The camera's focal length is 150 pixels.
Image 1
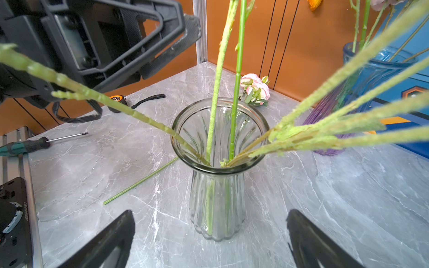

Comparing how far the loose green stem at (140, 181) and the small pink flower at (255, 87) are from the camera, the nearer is the loose green stem.
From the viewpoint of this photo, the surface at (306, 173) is 36.8 centimetres away.
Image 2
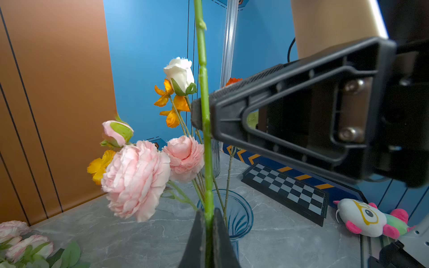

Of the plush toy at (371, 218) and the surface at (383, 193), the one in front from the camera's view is the plush toy at (371, 218).
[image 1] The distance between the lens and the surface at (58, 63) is 10.0 centimetres.
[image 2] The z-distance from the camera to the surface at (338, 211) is 53.9 centimetres.
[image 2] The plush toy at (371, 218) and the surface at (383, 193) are 14.8 centimetres apart.
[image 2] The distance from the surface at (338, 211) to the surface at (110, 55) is 93.6 centimetres.
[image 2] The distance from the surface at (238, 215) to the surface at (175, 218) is 29.4 centimetres.
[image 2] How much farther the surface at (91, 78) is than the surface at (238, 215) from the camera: 17.9 centimetres.
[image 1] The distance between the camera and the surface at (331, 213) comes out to 31.1 centimetres.
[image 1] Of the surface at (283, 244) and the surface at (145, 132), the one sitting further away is the surface at (145, 132).
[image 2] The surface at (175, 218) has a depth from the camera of 50.2 centimetres.
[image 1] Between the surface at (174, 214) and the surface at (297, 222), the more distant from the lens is the surface at (174, 214).
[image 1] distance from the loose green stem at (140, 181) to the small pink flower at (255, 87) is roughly 41.7 centimetres
